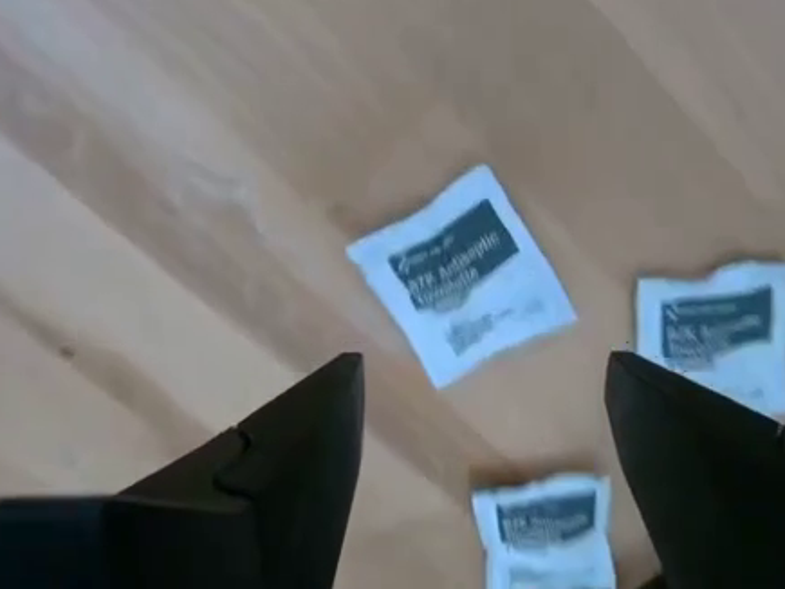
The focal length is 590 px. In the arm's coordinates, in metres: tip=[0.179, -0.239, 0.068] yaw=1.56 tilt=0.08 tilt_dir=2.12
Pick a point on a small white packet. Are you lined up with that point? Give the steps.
Small white packet: at (453, 264)
Spot straight below the gripper: (449, 266)
Gap right in the picture ≈ 0.001 m
Gap up in the picture ≈ 0.001 m
Picture right, in the arm's axes = (cos(yaw), sin(yaw)) = (cos(1.56), sin(1.56)) = (0.011, 1.000)
Picture up, in the arm's axes = (-sin(yaw), cos(yaw)) = (-1.000, 0.011)
Move = gap right × picture right + gap up × picture up = 0.001 × (0.011, 1.000) + 0.001 × (-1.000, 0.011) = (-0.001, 0.001) m
Goal = tip + move = (0.179, -0.239) + (-0.001, 0.001) = (0.178, -0.238) m
Distance to move = √((-0.001)² + 0.001²) = 0.001 m
Lined up (within 0.02 m)? 0.001 < 0.02, so yes
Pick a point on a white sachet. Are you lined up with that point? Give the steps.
White sachet: at (542, 519)
Spot straight below the gripper: (449, 266)
Gap right in the picture ≈ 0.033 m
Gap up in the picture ≈ -0.093 m
Picture right, in the arm's axes = (cos(yaw), sin(yaw)) = (cos(1.56), sin(1.56)) = (0.011, 1.000)
Picture up, in the arm's axes = (-sin(yaw), cos(yaw)) = (-1.000, 0.011)
Move = gap right × picture right + gap up × picture up = 0.033 × (0.011, 1.000) + (-0.093) × (-1.000, 0.011) = (0.093, 0.032) m
Goal = tip + move = (0.179, -0.239) + (0.093, 0.032) = (0.272, -0.207) m
Distance to move = √(0.093² + 0.032²) = 0.098 m
Lined up (within 0.02 m)? 0.098 ≥ 0.02, so no
